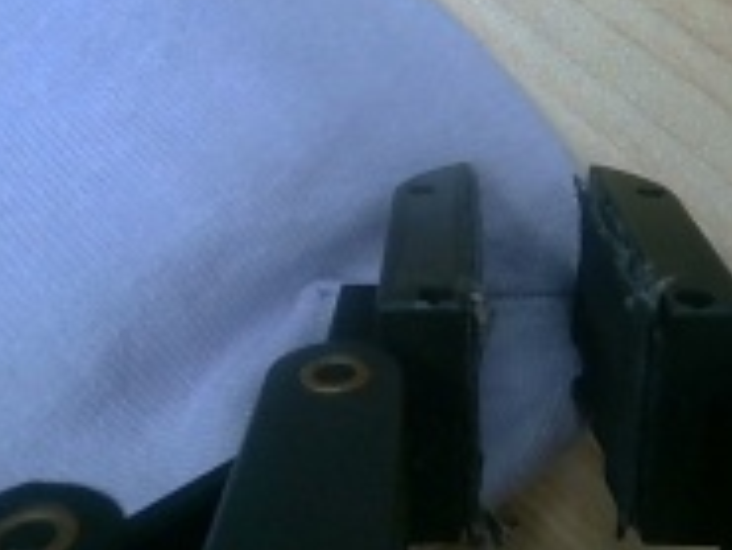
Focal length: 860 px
the sock at x=61, y=104 distance from lens	9.9 cm
the spot at pixel x=259, y=168 depth from viewpoint	9.5 cm
depth at the spot at pixel x=350, y=227	9.6 cm
the spot at pixel x=544, y=57 depth	12.2 cm
the spot at pixel x=504, y=124 distance from lens	10.1 cm
range to the spot at pixel x=425, y=183	9.2 cm
the spot at pixel x=108, y=366 camera depth	9.2 cm
